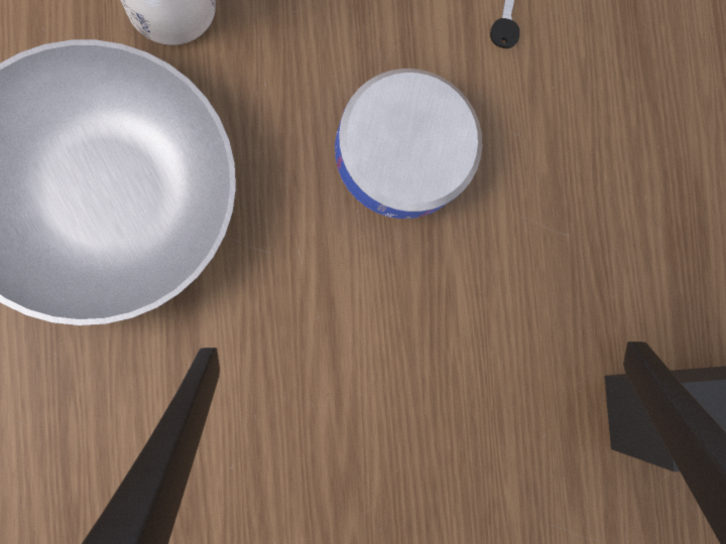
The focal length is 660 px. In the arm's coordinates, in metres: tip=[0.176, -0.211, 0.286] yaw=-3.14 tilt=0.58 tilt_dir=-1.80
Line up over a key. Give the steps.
Key: at (505, 28)
Going straight down, the gripper lands at: (320, 337)
Error right in the picture ≈ 0.121 m
Error up in the picture ≈ 0.197 m
Picture right, in the arm's axes = (cos(yaw), sin(yaw)) = (cos(-3.14), sin(-3.14)) = (-1.000, -0.002)
Picture up, in the arm's axes = (-sin(yaw), cos(yaw)) = (0.002, -1.000)
Move = error right × picture right + error up × picture up = 0.121 × (-1.000, -0.002) + 0.197 × (0.002, -1.000) = (-0.121, -0.197) m
Target = tip + move = (0.176, -0.211) + (-0.121, -0.197) = (0.055, -0.408) m
Distance to move = √((-0.121)² + (-0.197)²) = 0.231 m
Lined up to begin with (within 0.02 m)? 0.231 ≥ 0.02, so no
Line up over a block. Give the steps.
Block: at (638, 426)
Going straight down, the gripper lands at: (320, 337)
Error right in the picture ≈ 0.182 m
Error up in the picture ≈ -0.055 m
Picture right, in the arm's axes = (cos(yaw), sin(yaw)) = (cos(-3.14), sin(-3.14)) = (-1.000, -0.002)
Picture up, in the arm's axes = (-sin(yaw), cos(yaw)) = (0.002, -1.000)
Move = error right × picture right + error up × picture up = 0.182 × (-1.000, -0.002) + (-0.055) × (0.002, -1.000) = (-0.182, 0.055) m
Target = tip + move = (0.176, -0.211) + (-0.182, 0.055) = (-0.006, -0.156) m
Distance to move = √((-0.182)² + 0.055²) = 0.190 m
Lined up to begin with (within 0.02 m)? 0.190 ≥ 0.02, so no
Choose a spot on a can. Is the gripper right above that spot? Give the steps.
Can: at (407, 143)
Going straight down, the gripper lands at: (320, 337)
Error right in the picture ≈ 0.048 m
Error up in the picture ≈ 0.110 m
Picture right, in the arm's axes = (cos(yaw), sin(yaw)) = (cos(-3.14), sin(-3.14)) = (-1.000, -0.002)
Picture up, in the arm's axes = (-sin(yaw), cos(yaw)) = (0.002, -1.000)
Move = error right × picture right + error up × picture up = 0.048 × (-1.000, -0.002) + 0.110 × (0.002, -1.000) = (-0.048, -0.110) m
Target = tip + move = (0.176, -0.211) + (-0.048, -0.110) = (0.128, -0.321) m
Distance to move = √((-0.048)² + (-0.110)²) = 0.120 m
Lined up (within 0.02 m)? 0.120 ≥ 0.02, so no
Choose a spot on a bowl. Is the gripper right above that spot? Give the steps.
Bowl: at (106, 182)
Going straight down, the gripper lands at: (320, 337)
Error right in the picture ≈ -0.125 m
Error up in the picture ≈ 0.091 m
Picture right, in the arm's axes = (cos(yaw), sin(yaw)) = (cos(-3.14), sin(-3.14)) = (-1.000, -0.002)
Picture up, in the arm's axes = (-sin(yaw), cos(yaw)) = (0.002, -1.000)
Move = error right × picture right + error up × picture up = -0.125 × (-1.000, -0.002) + 0.091 × (0.002, -1.000) = (0.125, -0.091) m
Target = tip + move = (0.176, -0.211) + (0.125, -0.091) = (0.301, -0.302) m
Distance to move = √(0.125² + (-0.091)²) = 0.155 m
Lined up (within 0.02 m)? 0.155 ≥ 0.02, so no
